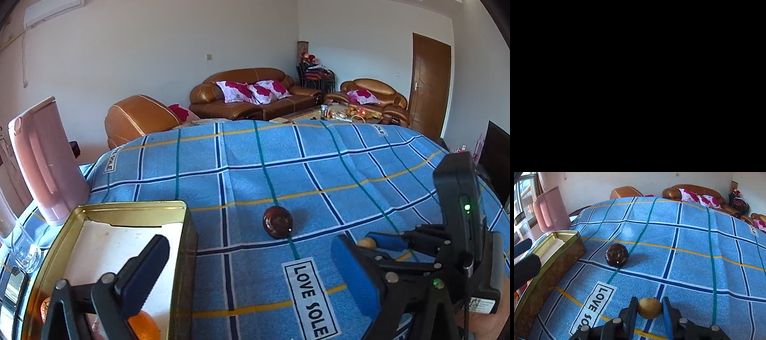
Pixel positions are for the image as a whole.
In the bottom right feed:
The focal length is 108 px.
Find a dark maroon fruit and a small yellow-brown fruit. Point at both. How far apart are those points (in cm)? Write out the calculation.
Dark maroon fruit: pixel (616, 255), depth ≈ 16.8 cm
Small yellow-brown fruit: pixel (650, 308), depth ≈ 10.3 cm
Gap across the image ≈ 8.2 cm
Depth gap = 16.8 - 10.3 = 6.5 cm
Distance = sqrt(gap across the image^2 + depth gap^2) = sqrt(8.2^2 + 6.5^2) = 10.5 cm
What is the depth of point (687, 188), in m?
1.841
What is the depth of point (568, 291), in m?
0.145
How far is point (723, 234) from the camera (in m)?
0.200
